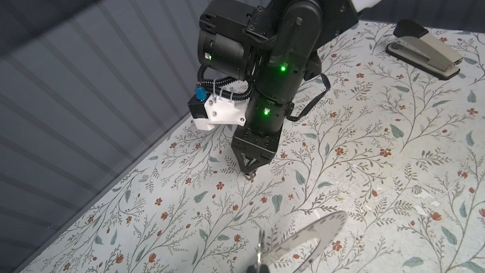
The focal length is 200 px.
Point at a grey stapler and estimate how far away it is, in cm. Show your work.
Position in the image: (415, 46)
Endpoints: (393, 33), (455, 65)
Span in pixels = √((455 - 393)² + (65 - 33)²) = 70 px
True span ≈ 13.8 cm
Depth = focal length × true span / span in pixels = 200 × 13.8 / 70 = 39.4 cm
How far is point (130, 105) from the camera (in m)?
0.492
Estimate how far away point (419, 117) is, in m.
0.376
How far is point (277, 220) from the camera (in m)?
0.346
